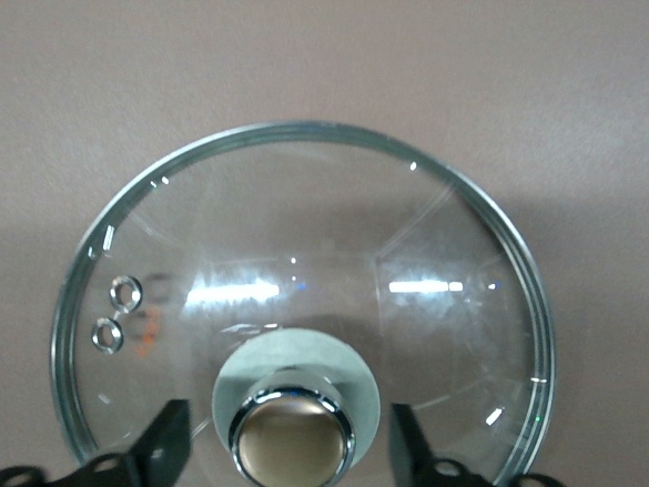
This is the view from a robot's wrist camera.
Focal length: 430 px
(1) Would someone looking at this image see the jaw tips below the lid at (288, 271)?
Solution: yes
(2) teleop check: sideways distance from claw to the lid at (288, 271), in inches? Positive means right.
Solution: -0.1
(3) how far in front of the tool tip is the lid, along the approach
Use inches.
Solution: 1.8
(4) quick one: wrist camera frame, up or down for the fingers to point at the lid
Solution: up
